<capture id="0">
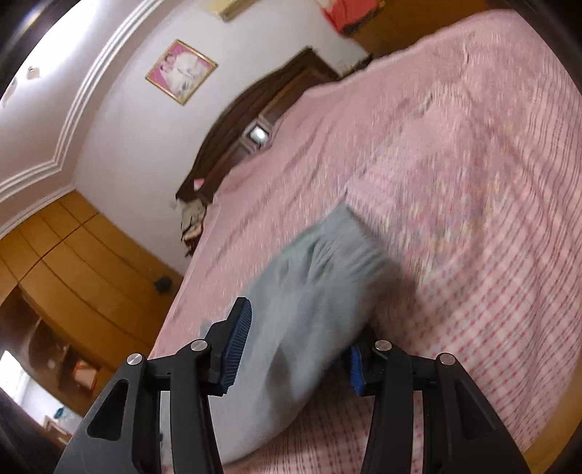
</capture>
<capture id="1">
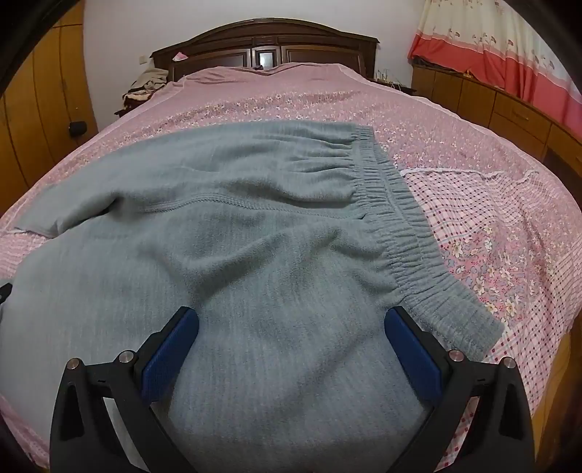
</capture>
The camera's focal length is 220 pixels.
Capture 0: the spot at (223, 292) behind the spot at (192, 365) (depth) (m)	0.46
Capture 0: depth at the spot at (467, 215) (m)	0.11
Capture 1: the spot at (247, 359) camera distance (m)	0.08
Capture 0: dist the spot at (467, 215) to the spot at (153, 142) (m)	2.61
